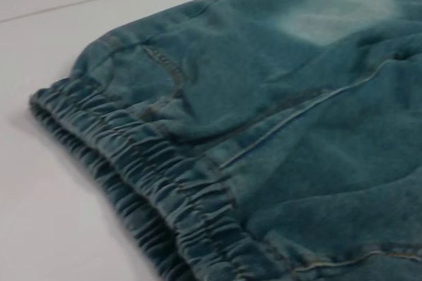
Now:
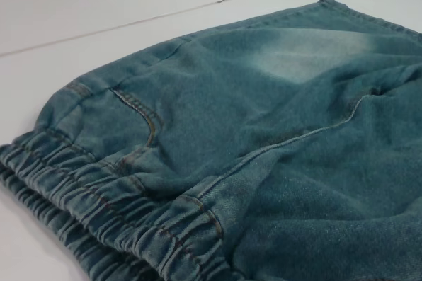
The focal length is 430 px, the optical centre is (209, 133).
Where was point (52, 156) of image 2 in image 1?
[85, 101]
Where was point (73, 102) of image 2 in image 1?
[106, 54]
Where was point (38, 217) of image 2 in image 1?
[72, 153]
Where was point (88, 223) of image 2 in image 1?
[115, 161]
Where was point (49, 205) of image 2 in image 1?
[81, 143]
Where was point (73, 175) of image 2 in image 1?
[103, 118]
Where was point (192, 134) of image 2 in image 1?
[214, 88]
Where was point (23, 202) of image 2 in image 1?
[59, 140]
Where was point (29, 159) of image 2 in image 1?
[65, 103]
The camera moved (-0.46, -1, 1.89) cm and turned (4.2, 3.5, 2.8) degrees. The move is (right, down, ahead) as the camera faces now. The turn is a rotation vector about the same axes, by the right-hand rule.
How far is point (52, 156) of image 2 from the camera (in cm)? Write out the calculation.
Same point in image 1: (85, 101)
Lens distortion: small
Without the rotation = (85, 101) rotated by (-4.2, -3.5, -2.8) degrees = (56, 139)
Disparity in y = 139 - 156 = -17 px
Pixels from centre = 139 - 133 = 6 px
Depth = (focal length * move down - pixels from centre * move ahead) / disparity = (430 * (-1) - 6 * 1.89) / (-17) = (-430 - 11.34) / (-17) = -441.34 / (-17) = 26.0 cm
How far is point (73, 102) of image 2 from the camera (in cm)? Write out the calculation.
Same point in image 1: (106, 54)
Lens distortion: small
Without the rotation = (106, 54) rotated by (-4.2, -3.5, -2.8) degrees = (76, 91)
Disparity in y = 91 - 102 = -11 px
Pixels from centre = 91 - 133 = -42 px
Depth = (focal length * move down - pixels from centre * move ahead) / disparity = (430 * (-1) - (-42) * 1.89) / (-11) = (-430 - (-79.38)) / (-11) = -350.62 / (-11) = 31.9 cm
